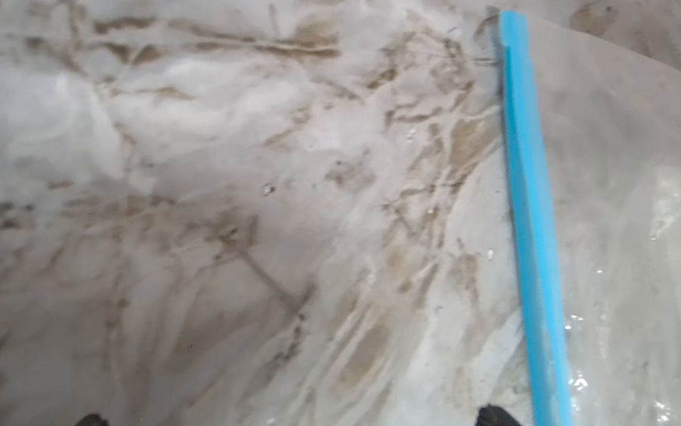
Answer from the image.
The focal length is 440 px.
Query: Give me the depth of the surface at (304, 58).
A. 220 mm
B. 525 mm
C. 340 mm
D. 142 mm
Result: D
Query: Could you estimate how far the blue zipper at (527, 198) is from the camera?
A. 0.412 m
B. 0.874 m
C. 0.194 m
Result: C
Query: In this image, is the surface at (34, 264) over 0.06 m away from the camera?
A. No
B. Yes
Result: B
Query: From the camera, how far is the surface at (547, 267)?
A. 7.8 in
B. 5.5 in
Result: A
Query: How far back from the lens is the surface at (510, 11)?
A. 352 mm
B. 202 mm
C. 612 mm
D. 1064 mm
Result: B
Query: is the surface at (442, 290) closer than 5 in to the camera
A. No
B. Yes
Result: A
